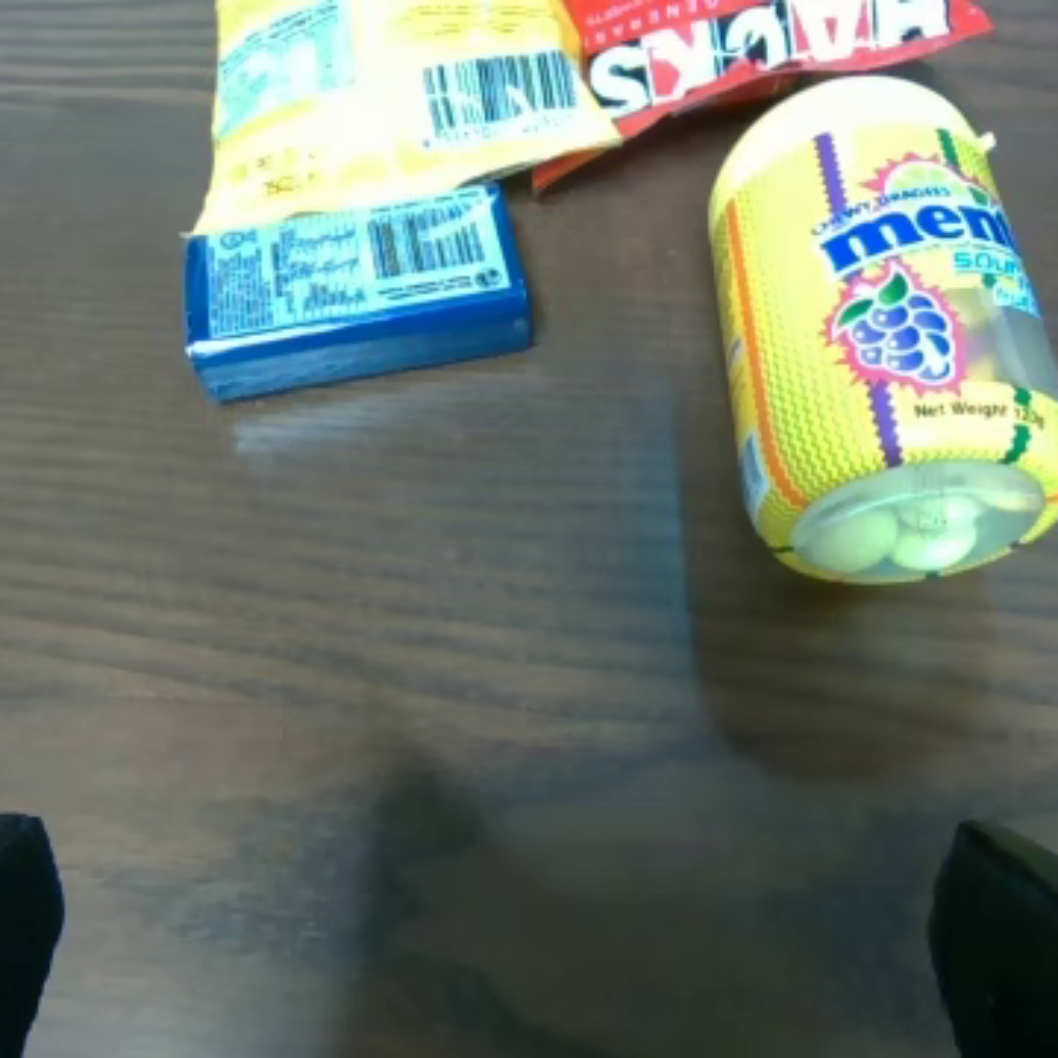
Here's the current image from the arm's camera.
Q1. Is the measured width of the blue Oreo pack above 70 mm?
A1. No

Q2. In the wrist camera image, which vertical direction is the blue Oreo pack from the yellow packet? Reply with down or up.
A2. Down

